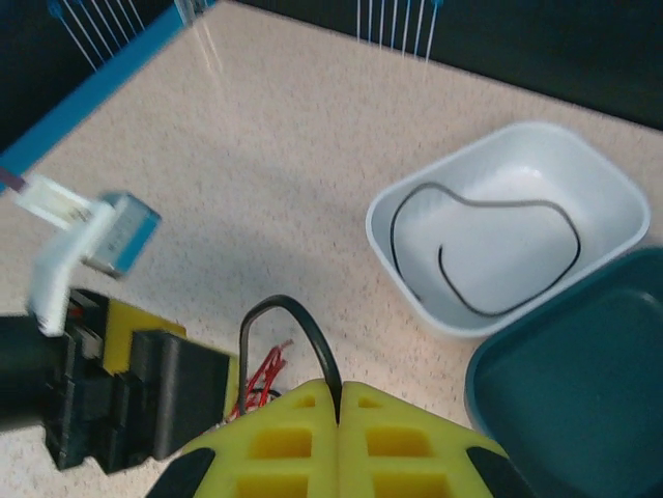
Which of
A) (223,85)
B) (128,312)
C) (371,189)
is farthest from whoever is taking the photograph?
(223,85)

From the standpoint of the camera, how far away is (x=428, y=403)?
0.36m

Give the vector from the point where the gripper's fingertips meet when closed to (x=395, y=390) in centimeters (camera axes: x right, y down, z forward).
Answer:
(5.5, 8.9, 27.2)

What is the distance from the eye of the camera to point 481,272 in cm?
41.0

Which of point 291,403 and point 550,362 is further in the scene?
point 550,362

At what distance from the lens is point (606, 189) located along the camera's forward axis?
396mm

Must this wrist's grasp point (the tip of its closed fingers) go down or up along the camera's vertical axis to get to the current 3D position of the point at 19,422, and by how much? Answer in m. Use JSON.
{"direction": "down", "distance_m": 0.044}

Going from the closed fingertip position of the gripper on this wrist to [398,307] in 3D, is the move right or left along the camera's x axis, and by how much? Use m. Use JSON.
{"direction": "right", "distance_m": 0.063}

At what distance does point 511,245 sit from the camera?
422mm

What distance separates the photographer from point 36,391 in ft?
0.61

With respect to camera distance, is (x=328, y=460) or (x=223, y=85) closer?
(x=328, y=460)

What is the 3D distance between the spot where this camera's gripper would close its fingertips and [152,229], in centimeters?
16.8

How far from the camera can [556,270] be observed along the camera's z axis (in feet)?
1.32

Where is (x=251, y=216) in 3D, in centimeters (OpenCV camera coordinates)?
(-9.3, -4.2, 46.3)

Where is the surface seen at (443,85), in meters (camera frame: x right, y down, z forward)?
(0.149, -0.225, 0.543)

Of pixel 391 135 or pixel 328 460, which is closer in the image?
pixel 328 460

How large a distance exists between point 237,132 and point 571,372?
1.506 ft

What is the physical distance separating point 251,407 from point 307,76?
439mm

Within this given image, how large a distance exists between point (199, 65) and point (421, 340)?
19.75 inches

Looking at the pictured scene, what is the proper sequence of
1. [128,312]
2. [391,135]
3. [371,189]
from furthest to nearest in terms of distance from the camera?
[391,135] → [371,189] → [128,312]

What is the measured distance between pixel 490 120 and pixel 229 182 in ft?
1.09

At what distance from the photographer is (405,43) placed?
56.9 centimetres

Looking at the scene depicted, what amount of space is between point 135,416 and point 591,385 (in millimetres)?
361

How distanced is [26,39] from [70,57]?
0.06 metres

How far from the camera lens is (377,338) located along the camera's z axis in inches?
15.27

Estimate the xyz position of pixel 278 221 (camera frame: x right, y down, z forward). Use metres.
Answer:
(-0.062, -0.036, 0.458)

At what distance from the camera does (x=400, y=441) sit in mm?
73
